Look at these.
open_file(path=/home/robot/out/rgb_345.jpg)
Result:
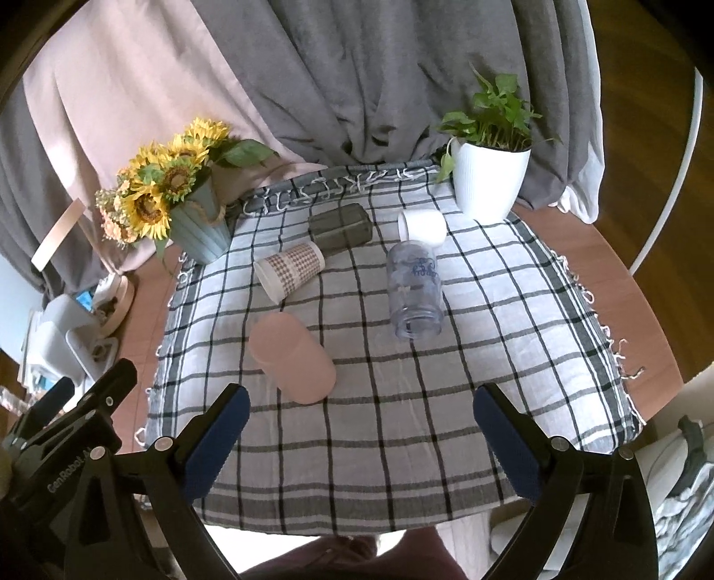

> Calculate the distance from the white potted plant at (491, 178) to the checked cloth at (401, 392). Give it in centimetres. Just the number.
34.7
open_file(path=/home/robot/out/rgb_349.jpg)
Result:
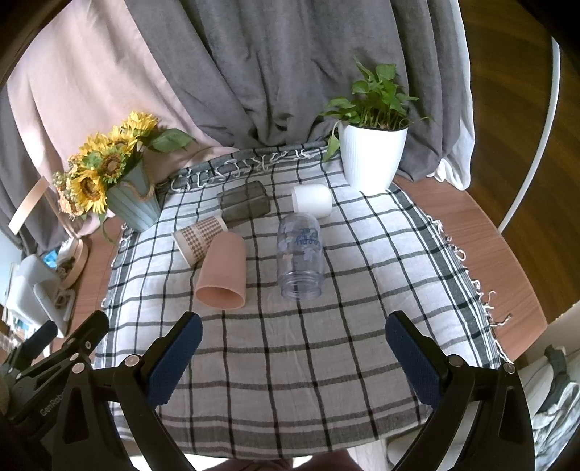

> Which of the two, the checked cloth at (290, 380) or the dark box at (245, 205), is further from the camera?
dark box
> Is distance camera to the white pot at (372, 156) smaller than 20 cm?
no
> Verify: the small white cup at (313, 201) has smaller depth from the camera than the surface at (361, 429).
no
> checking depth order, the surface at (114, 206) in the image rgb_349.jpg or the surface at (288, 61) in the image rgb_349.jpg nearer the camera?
surface at (288, 61) in the image rgb_349.jpg
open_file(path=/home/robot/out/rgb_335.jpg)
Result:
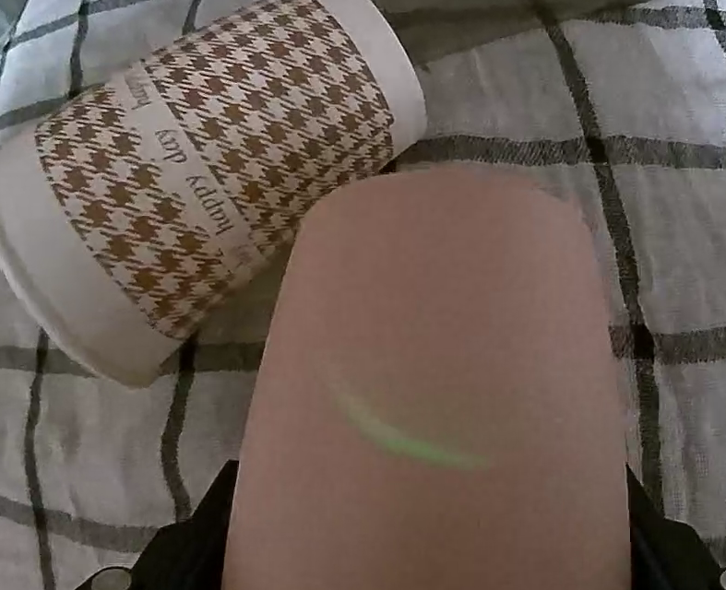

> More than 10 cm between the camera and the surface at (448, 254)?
no
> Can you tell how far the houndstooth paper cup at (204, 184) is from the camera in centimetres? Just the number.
10.7
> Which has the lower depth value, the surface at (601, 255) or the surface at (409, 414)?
surface at (409, 414)
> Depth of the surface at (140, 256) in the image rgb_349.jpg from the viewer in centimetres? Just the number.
41.7
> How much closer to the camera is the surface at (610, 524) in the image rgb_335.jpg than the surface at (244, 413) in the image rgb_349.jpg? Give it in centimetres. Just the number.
15.0
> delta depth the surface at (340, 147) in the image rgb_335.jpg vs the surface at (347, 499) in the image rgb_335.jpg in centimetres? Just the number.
4.3
